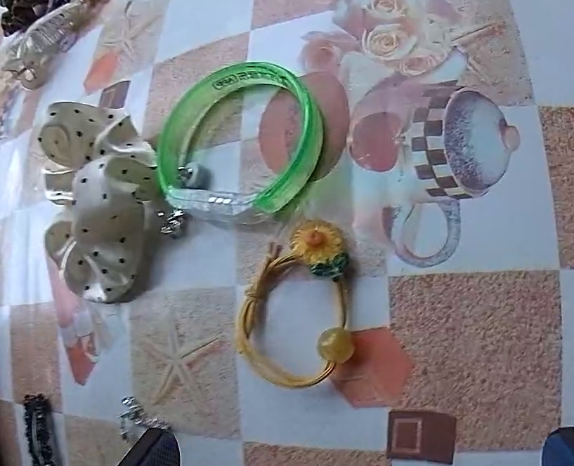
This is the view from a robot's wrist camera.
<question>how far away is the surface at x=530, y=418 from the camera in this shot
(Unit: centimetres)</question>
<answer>12.4 cm</answer>
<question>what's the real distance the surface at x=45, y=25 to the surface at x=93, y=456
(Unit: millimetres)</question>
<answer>316 mm</answer>
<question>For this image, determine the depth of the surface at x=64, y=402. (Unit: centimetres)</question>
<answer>21.7 cm</answer>
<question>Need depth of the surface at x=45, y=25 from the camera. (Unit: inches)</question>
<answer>11.1 in</answer>
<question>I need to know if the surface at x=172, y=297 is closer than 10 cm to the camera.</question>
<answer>no</answer>
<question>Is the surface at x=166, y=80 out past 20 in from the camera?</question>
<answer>no</answer>
